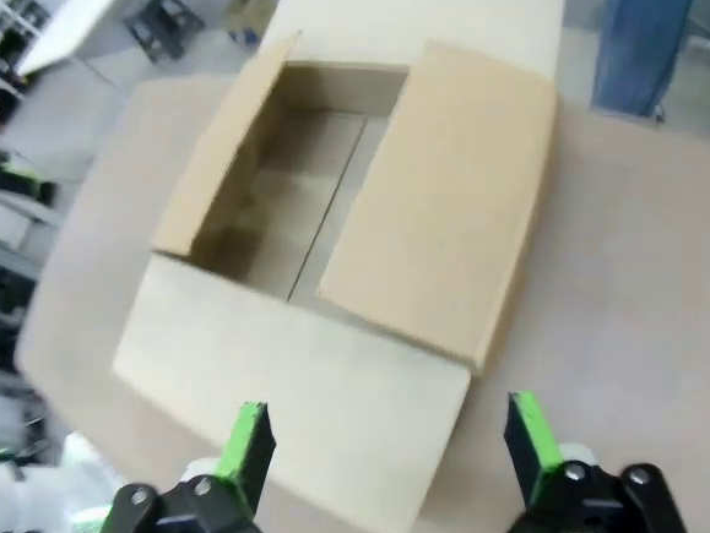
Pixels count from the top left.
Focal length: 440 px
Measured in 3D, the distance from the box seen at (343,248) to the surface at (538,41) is 260 mm.
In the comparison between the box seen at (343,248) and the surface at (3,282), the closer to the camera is the box seen at (343,248).
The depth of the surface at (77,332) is 587 mm.
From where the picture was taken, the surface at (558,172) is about 409 mm away.
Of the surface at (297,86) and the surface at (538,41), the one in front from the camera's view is the surface at (538,41).
